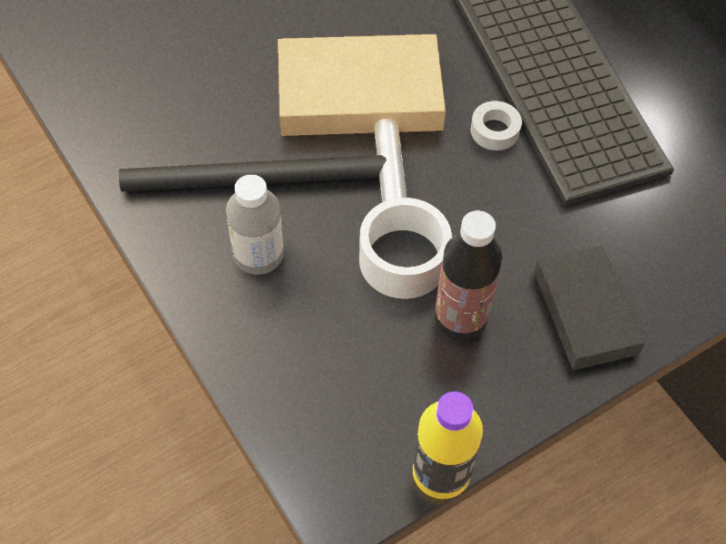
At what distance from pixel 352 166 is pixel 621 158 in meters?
0.296

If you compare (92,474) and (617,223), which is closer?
(617,223)

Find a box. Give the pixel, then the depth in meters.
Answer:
[588, 307], 1.131 meters

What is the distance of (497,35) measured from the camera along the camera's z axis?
1.330 m

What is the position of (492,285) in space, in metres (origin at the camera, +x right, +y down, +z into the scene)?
(0.122, 0.012, 1.061)

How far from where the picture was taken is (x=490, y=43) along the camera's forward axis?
4.357 feet

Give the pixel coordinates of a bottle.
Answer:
[255,226]

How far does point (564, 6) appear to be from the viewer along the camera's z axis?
1356mm

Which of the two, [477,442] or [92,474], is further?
[92,474]

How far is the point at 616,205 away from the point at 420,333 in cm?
27.0

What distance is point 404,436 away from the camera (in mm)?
1084

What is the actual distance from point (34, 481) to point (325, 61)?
1040 millimetres

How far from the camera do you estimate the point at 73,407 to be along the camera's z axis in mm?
2021

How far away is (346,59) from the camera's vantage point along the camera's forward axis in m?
1.282

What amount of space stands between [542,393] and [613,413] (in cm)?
97.3

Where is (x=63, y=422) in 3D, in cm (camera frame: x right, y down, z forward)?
(-53.2, 26.7, 200.6)

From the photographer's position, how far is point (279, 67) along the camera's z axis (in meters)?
1.275

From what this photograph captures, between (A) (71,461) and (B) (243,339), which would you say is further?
(A) (71,461)

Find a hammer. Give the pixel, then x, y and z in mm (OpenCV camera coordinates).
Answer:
[284, 170], at (-85, -110, 1215)

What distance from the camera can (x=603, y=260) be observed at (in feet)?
3.807
